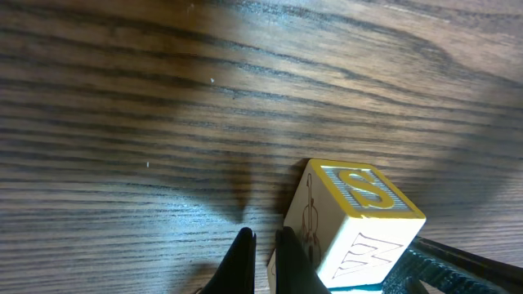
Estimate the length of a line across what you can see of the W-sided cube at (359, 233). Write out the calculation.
Physical span ≈ 3.9 cm
Endpoints: (297, 188), (396, 260)
Span in the image = √((396 − 297)² + (260 − 188)²) = 122 px
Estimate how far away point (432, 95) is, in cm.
9.3
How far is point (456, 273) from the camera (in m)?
0.083
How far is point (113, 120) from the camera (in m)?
0.072
